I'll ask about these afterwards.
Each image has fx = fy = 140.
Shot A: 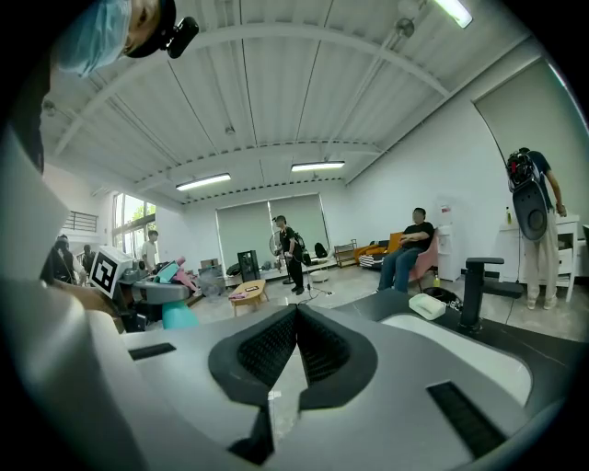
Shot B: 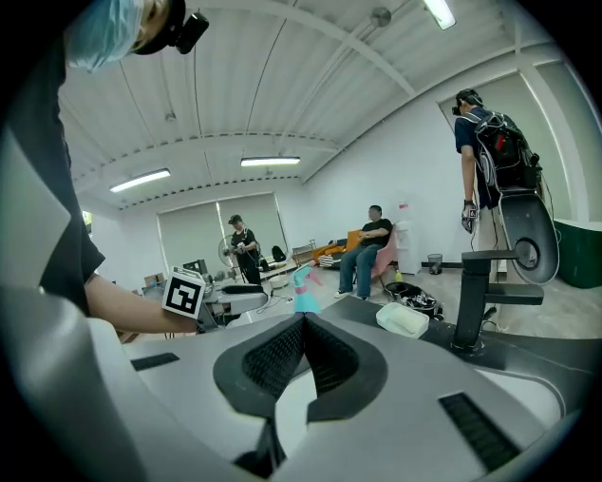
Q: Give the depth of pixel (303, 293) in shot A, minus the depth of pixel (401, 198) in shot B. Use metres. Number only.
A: 0.8
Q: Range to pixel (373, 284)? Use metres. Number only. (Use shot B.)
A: 2.0
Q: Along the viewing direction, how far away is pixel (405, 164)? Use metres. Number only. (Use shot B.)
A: 1.9
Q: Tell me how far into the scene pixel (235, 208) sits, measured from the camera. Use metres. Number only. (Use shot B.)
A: 3.9
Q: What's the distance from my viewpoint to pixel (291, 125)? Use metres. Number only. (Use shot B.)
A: 2.0
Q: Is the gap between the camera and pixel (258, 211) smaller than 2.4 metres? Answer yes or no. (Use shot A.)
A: no
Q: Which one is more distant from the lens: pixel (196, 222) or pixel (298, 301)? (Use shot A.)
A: pixel (196, 222)
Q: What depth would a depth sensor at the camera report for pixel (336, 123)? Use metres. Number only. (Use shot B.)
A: 2.2
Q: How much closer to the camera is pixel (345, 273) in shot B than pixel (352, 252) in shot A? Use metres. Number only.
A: 2.4
